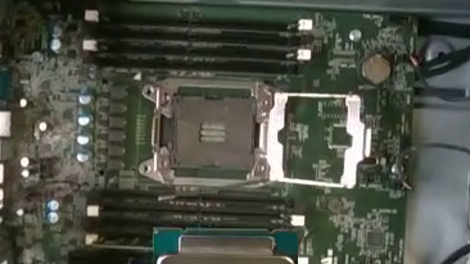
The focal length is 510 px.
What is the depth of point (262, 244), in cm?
16.2
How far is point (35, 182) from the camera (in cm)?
36.7
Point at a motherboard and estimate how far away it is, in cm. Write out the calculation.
Position in the image: (206, 123)
Opposite edges: (6, 163), (407, 181)
Size in pixels = √((407 - 6)² + (181 - 163)²) = 401 px
Actual size ≈ 29.0 cm
Distance = focal length × actual size / size in pixels = 510 × 29.0 / 401 = 36.9 cm
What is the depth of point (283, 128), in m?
0.36
